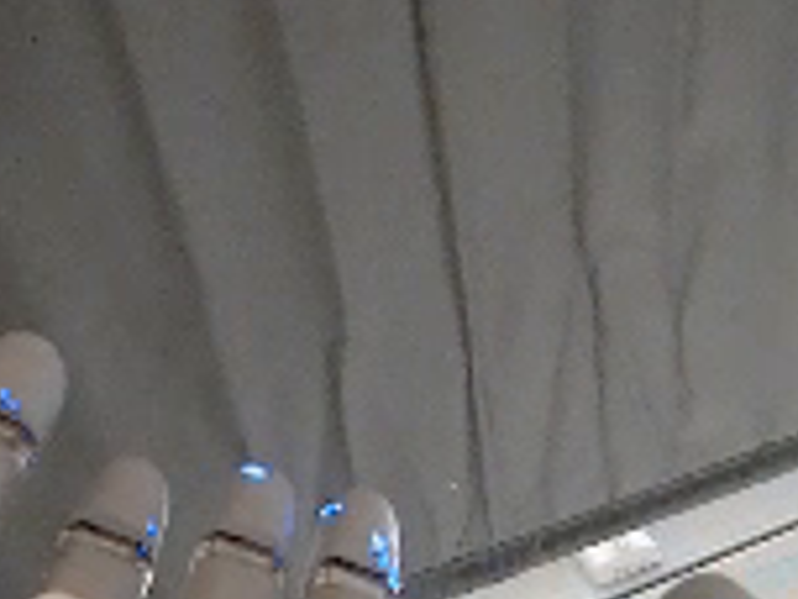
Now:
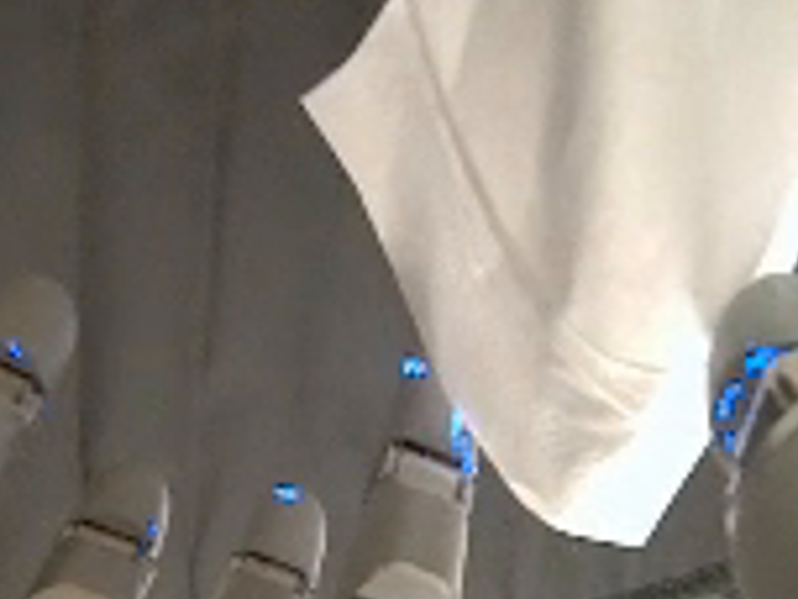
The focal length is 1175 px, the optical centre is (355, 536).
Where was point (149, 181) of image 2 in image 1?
out of view
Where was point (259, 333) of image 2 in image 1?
[740, 74]
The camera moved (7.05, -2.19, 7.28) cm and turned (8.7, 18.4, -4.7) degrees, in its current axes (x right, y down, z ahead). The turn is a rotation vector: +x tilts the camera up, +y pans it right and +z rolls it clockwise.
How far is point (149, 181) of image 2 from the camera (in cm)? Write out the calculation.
In image 1: out of view, so can't triangulate
Depth by eye ≈ 69.3 cm
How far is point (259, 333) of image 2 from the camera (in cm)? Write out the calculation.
In image 1: (740, 74)
Lens distortion: small, but non-square pixels can throw off triangulation
Depth by eye ≈ 77.1 cm
